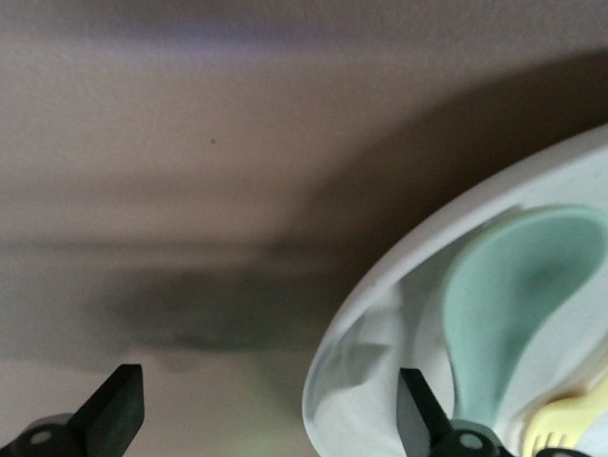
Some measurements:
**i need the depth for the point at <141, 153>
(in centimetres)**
Approximately 10.0 centimetres.

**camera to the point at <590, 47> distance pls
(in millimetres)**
Approximately 90 millimetres.

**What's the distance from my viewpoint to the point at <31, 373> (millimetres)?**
Approximately 151 millimetres.

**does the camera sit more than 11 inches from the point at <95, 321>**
No.

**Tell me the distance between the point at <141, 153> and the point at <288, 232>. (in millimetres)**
Approximately 42 millimetres.

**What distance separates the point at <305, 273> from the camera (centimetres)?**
Approximately 12.7 centimetres.

